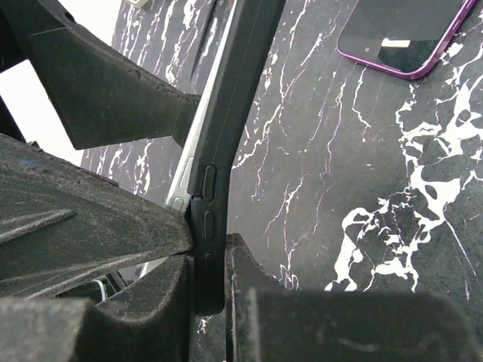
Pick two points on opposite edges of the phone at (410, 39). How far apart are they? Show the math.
True span ~ 7.1 cm
Edges: (338, 39), (450, 39)
Apparent span = 450 - 338 = 112 px
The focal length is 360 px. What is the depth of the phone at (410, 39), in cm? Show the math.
Depth = focal length * true span / apparent span = 360 * 7.1 / 112 = 22.8 cm
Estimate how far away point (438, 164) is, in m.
0.198
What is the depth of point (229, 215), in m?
0.326
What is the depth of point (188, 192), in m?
0.113
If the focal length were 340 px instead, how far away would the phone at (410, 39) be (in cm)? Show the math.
Depth = focal length * true span / apparent span = 340 * 7.1 / 112 = 21.6 cm
